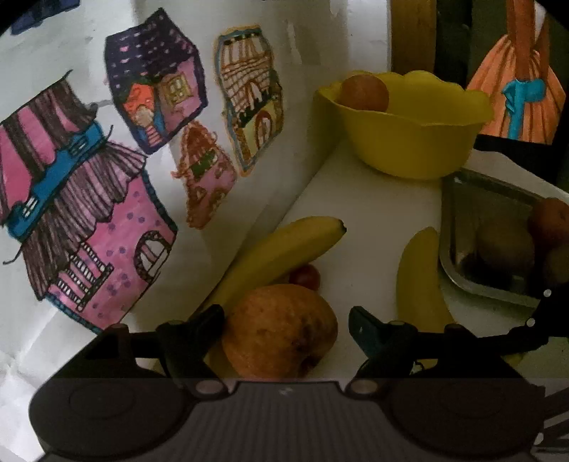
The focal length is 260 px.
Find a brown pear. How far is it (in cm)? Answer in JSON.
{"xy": [281, 331], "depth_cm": 12.6}
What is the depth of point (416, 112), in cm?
32.1
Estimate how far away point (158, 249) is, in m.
0.129
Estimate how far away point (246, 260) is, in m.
0.188
